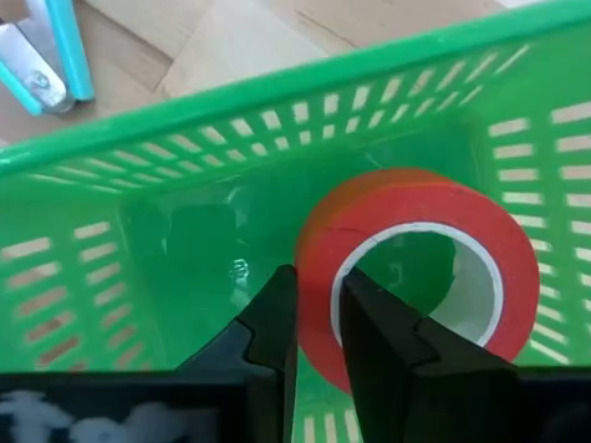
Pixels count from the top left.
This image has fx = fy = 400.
Please report the distance between the lens and the pale core located at (419, 278). Answer in meters. -> 0.145
Depth reading at pixel (5, 54), in meters? -> 0.122
Roughly how much farther back than pixel (344, 224) is pixel (295, 147), in meters? -> 0.030
Could you estimate how far pixel (508, 186) is from the camera, in meters? -> 0.130
Relative to the camera, is pixel (103, 173) nearer than pixel (332, 71)? -> No
Find the distance between the pale core located at (419, 278) and pixel (344, 224). Answer in meters. -> 0.059
